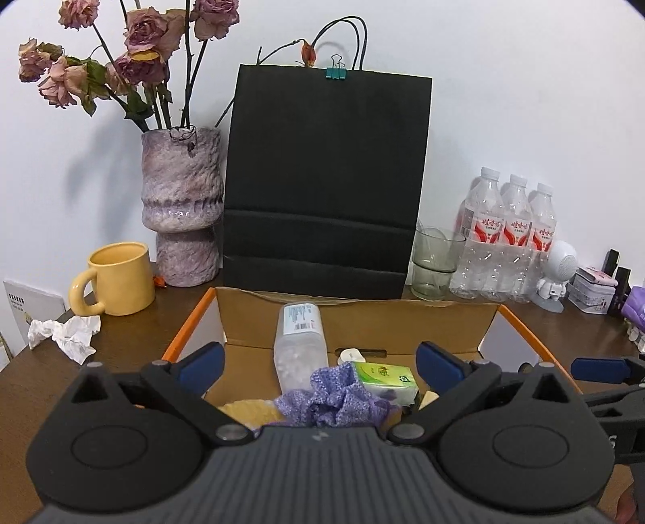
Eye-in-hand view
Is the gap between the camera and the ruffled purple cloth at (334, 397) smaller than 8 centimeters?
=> No
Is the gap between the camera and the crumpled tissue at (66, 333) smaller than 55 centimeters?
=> Yes
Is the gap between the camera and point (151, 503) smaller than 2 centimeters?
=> No
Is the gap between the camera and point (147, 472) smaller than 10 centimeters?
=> Yes
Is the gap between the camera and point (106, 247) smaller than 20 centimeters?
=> No
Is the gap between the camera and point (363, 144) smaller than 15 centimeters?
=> No
